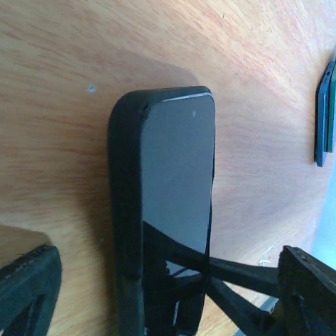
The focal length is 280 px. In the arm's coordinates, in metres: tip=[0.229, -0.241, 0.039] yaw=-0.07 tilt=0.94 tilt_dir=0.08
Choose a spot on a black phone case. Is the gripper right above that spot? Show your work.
Black phone case: pixel (125, 201)
Where the gripper would land: (136, 245)
Offset right in the picture: about 0.000 m
Offset up in the picture: about 0.017 m
Picture right, in the arm's axes = (cos(yaw), sin(yaw)) = (cos(-0.07), sin(-0.07)) = (0.998, -0.070)
Picture up, in the arm's axes = (-sin(yaw), cos(yaw)) = (0.070, 0.998)
Move = offset right * picture right + offset up * picture up = 0.000 * (0.998, -0.070) + 0.017 * (0.070, 0.998) = (0.001, 0.017) m
Goal = tip + move = (0.229, -0.241) + (0.001, 0.017) = (0.230, -0.224) m
Distance to move = sqrt(0.001^2 + 0.017^2) = 0.017 m
Lined up (within 0.02 m)? 0.017 < 0.02, so yes
